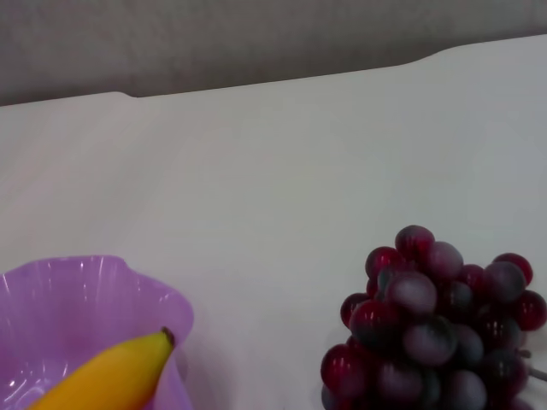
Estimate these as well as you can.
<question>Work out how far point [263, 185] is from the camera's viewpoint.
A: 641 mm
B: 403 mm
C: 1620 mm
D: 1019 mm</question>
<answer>B</answer>
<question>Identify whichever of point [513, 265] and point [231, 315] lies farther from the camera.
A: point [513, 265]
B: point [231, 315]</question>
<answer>B</answer>
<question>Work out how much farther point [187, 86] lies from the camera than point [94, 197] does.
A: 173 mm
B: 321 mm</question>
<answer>A</answer>
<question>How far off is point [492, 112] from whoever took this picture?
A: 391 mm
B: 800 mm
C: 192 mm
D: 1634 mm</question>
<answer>A</answer>
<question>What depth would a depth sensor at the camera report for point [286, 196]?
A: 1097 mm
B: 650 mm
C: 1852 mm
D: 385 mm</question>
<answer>D</answer>
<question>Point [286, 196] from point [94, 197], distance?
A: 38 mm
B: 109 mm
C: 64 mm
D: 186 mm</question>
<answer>D</answer>
